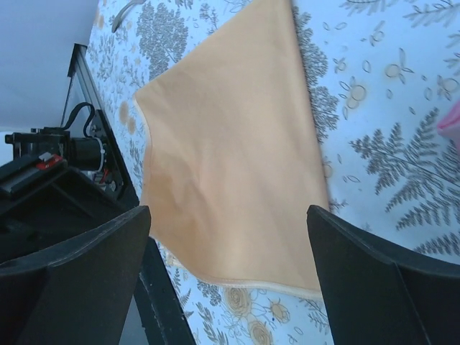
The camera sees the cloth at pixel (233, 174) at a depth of 29 cm.
